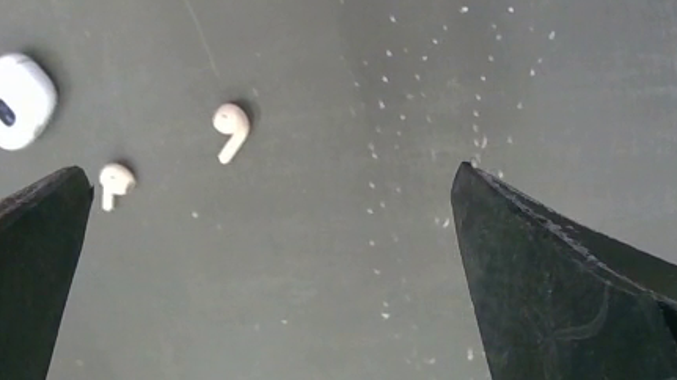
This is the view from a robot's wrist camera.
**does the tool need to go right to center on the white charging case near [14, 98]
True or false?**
False

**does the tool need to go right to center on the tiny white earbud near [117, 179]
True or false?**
False

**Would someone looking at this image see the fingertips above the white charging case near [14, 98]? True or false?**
False

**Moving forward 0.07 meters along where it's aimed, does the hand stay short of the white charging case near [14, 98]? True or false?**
True

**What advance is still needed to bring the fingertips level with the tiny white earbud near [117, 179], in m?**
Roughly 0.103 meters

